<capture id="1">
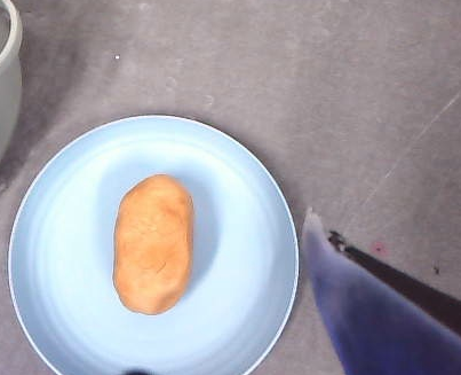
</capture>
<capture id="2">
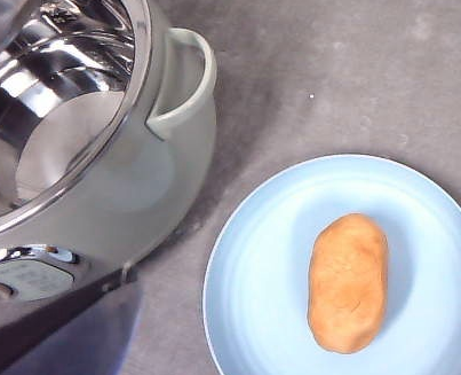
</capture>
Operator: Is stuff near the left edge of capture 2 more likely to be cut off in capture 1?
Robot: yes
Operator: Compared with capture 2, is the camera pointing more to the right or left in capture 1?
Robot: right
